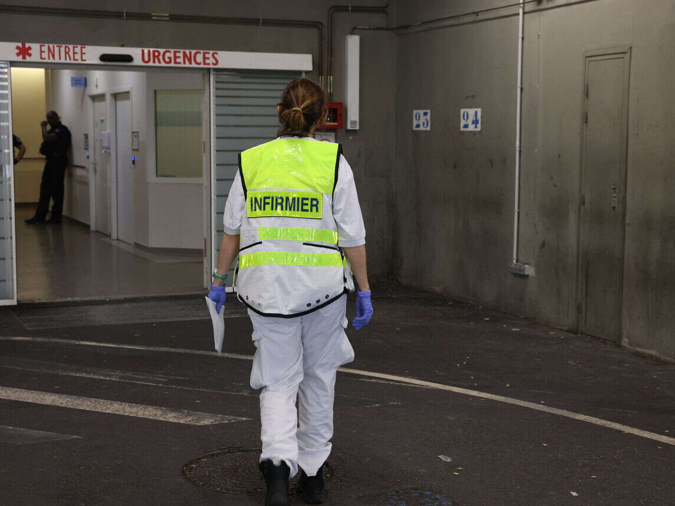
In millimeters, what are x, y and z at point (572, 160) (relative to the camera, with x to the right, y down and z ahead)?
(2092, -829, 8679)

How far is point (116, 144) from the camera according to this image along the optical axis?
15.4 metres

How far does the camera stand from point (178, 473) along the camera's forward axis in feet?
15.9

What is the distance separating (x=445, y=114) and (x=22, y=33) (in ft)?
14.8

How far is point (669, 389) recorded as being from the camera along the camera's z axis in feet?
22.5

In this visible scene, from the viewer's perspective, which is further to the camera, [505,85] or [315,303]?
[505,85]

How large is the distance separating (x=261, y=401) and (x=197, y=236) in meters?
9.55

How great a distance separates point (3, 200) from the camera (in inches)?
380

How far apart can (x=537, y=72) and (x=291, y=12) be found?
10.4 ft

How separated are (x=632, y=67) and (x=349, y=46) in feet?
13.3

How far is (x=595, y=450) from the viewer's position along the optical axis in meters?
5.38

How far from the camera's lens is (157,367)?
7.16 metres

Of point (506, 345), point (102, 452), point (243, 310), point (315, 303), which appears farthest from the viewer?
point (243, 310)

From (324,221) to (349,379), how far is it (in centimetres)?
279

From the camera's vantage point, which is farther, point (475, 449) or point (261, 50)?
point (261, 50)

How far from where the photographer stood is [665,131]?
7.60 metres

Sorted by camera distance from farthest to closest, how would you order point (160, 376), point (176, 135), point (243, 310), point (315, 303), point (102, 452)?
point (176, 135) > point (243, 310) > point (160, 376) > point (102, 452) > point (315, 303)

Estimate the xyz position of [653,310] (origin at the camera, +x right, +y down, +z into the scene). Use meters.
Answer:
(2.53, 0.46, 7.80)

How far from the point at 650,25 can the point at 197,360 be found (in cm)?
444

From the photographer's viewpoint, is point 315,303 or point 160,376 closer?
point 315,303

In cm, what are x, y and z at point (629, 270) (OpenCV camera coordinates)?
(241, 15, 804)

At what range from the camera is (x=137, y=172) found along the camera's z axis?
47.1 ft

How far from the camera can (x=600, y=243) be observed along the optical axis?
330 inches
